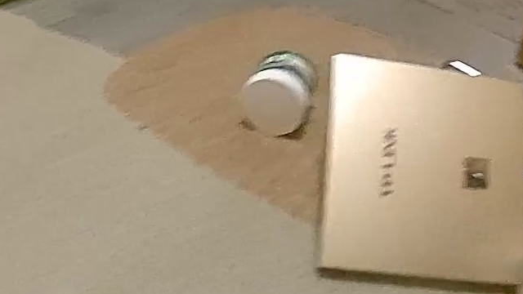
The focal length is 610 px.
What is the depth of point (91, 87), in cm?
31.6
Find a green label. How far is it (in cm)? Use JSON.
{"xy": [291, 63], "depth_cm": 28.7}
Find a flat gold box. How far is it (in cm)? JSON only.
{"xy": [426, 171], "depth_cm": 22.5}
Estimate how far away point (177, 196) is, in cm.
25.7
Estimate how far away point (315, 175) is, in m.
0.27
